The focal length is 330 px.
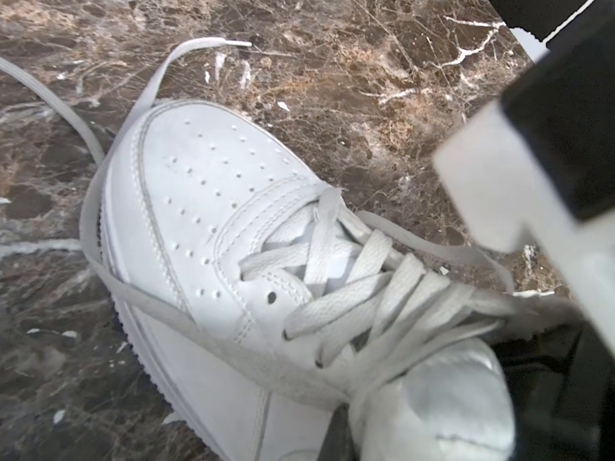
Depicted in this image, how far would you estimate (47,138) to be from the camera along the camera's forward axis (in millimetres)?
190

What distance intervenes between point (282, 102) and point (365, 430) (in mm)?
211

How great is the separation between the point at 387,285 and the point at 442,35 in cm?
32.9

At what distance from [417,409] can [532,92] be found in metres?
0.066

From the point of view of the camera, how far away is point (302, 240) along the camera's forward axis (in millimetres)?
137

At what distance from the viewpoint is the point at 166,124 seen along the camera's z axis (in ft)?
0.521

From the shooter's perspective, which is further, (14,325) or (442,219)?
(442,219)

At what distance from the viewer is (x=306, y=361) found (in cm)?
11.3

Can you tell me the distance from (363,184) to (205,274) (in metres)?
0.137

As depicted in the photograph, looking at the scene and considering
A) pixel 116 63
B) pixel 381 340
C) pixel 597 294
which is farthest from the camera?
pixel 116 63

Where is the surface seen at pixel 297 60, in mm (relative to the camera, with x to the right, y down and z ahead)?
(-6, -121, 261)

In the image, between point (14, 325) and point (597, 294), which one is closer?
point (597, 294)

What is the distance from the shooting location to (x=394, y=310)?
0.349ft

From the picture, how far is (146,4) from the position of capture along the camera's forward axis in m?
0.239

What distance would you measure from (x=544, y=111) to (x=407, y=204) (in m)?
0.188

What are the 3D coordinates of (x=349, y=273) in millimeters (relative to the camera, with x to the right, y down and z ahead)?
(16, 15, 124)

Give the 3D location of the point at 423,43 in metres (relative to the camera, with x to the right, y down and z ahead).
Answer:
(0.118, -0.176, 0.323)

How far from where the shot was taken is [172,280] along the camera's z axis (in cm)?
13.5

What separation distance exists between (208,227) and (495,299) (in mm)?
107

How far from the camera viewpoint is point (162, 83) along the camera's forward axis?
0.220m

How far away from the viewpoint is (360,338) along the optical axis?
0.109 m

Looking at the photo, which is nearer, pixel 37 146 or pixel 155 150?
pixel 155 150

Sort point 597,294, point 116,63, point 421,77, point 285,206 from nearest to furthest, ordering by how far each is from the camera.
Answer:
point 597,294, point 285,206, point 116,63, point 421,77
